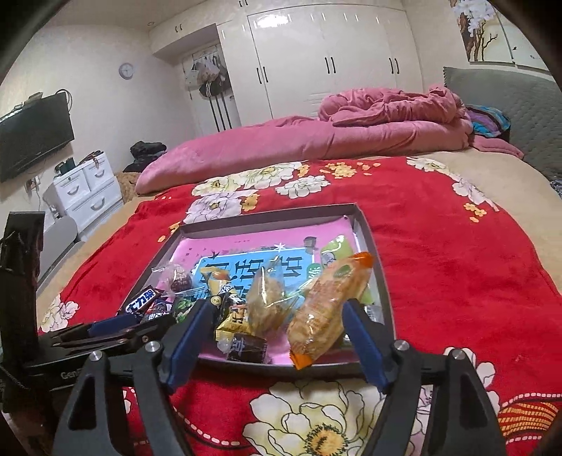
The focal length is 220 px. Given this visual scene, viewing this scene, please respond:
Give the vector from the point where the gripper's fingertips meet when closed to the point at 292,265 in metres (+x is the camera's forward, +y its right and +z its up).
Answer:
(0.135, 0.015, 0.012)

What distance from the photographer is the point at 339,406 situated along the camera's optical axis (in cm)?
12.5

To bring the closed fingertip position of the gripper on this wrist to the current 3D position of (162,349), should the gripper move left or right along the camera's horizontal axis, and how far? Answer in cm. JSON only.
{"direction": "left", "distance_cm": 4.7}

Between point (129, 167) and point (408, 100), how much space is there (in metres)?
2.33

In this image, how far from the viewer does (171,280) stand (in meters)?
0.24

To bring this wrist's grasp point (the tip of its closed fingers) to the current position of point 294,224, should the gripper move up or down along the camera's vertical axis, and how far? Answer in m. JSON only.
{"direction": "up", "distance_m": 0.068}

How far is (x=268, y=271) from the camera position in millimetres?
196

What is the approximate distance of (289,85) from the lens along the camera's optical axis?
1.99 meters

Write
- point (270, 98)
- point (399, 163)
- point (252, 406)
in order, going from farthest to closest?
point (270, 98), point (399, 163), point (252, 406)

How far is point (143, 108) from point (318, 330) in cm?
294.7

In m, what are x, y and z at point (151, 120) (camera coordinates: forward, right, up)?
(2.009, -1.589, 1.563)

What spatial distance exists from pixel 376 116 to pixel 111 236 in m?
0.88

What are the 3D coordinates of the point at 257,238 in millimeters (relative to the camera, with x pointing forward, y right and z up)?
(325, -32, 10)

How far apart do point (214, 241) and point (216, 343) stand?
7.97 inches

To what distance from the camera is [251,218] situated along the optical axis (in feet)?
1.11

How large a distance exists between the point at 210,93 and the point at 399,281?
3.53m

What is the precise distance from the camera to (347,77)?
6.001ft

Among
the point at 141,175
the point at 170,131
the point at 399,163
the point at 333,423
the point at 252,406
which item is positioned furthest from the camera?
the point at 170,131

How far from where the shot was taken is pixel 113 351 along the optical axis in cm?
8.4

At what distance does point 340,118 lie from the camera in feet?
1.99

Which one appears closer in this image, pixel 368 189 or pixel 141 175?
pixel 368 189

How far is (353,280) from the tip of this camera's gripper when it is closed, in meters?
0.06

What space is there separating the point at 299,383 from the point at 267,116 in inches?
106.40

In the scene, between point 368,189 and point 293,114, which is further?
point 293,114

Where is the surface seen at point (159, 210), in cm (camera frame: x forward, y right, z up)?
(51.3, -32.1, 9.5)

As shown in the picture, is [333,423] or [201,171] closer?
[333,423]

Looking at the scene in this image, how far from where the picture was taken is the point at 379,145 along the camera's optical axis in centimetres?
57.4
